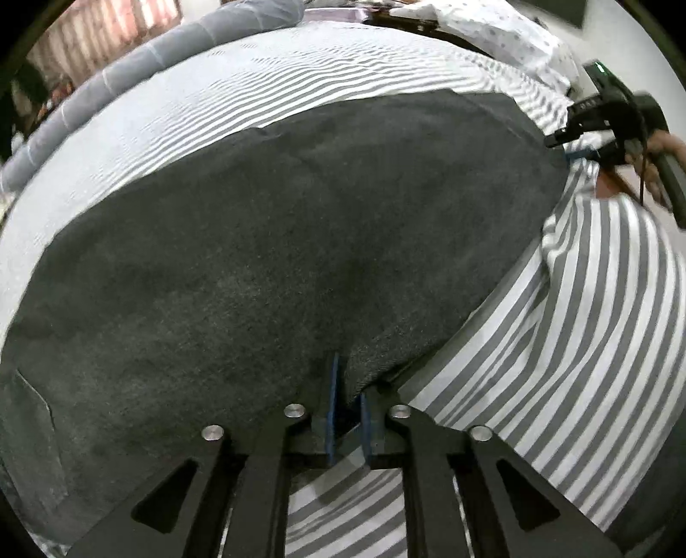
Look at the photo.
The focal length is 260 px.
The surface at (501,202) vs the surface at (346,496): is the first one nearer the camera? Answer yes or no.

No

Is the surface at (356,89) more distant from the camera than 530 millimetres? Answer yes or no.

No

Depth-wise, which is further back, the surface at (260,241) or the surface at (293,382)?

surface at (260,241)

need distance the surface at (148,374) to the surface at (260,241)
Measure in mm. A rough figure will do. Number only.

95

